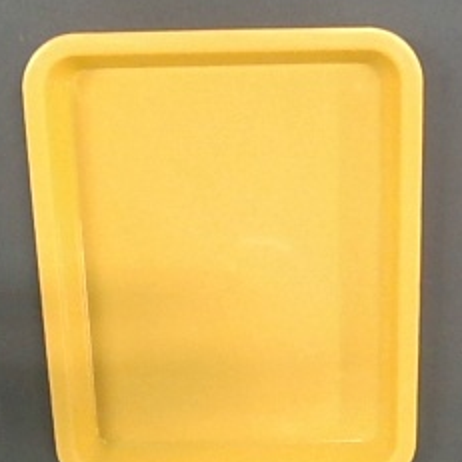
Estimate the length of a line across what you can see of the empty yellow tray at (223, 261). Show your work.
Physical span ~ 26.8 cm
Edge pixels: (39, 264), (421, 258)
Apparent span = sqrt((421 - 39)**2 + (264 - 258)**2) = 382 px
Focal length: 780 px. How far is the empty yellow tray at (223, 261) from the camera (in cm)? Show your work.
Depth = focal length * physical span / apparent span = 780 * 26.8 / 382 = 54.7 cm
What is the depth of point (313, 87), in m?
0.538
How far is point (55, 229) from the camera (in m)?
0.538
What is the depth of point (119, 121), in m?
0.546
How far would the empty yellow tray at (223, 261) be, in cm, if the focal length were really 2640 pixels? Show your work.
Depth = focal length * physical span / apparent span = 2640 * 26.8 / 382 = 185.2 cm
